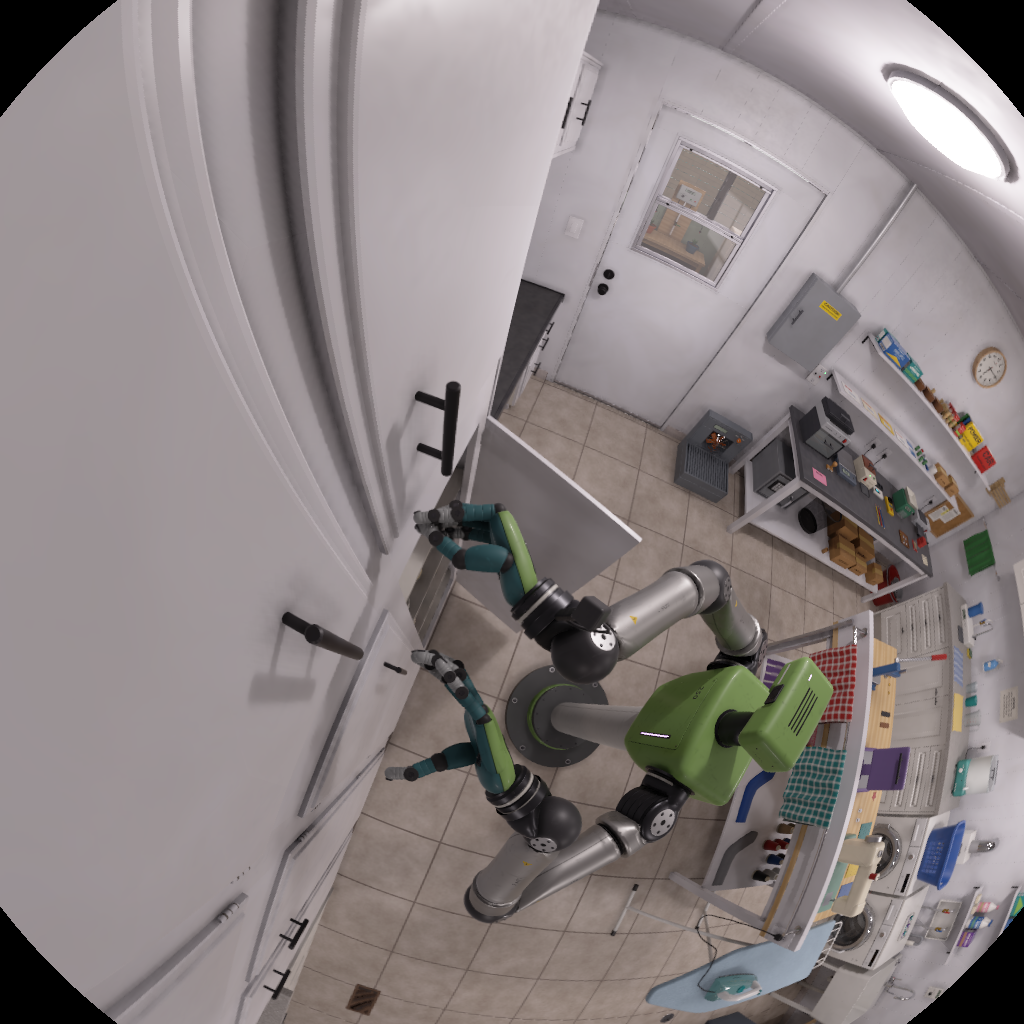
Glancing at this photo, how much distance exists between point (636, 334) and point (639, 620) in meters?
2.227

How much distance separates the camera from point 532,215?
375mm

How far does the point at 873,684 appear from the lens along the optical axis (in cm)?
118.6

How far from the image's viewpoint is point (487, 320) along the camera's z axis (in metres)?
0.423

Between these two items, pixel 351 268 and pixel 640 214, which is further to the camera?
pixel 640 214

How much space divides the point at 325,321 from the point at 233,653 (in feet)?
0.590

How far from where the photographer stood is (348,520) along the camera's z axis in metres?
0.322

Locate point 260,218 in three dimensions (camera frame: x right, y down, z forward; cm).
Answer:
(-9.4, -11.0, 9.5)

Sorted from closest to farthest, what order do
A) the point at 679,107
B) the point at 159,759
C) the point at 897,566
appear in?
1. the point at 159,759
2. the point at 679,107
3. the point at 897,566

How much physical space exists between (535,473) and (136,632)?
752 mm

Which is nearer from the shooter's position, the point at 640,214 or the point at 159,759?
the point at 159,759

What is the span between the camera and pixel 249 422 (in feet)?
0.423

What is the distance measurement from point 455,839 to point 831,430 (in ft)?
9.809

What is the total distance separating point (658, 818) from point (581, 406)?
8.335 ft

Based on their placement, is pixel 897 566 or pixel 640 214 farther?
pixel 897 566

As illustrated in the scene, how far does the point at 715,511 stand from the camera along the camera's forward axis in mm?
2524

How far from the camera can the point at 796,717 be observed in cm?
41.9

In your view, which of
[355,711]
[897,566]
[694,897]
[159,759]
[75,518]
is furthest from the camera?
[897,566]

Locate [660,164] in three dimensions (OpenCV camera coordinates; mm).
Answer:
(707, -1654, 1234)

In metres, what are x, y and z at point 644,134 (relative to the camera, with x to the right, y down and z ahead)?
(0.611, -1.740, 1.116)

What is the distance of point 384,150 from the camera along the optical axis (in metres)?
0.111

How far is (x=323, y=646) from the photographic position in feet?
0.673

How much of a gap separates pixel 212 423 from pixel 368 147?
127 mm
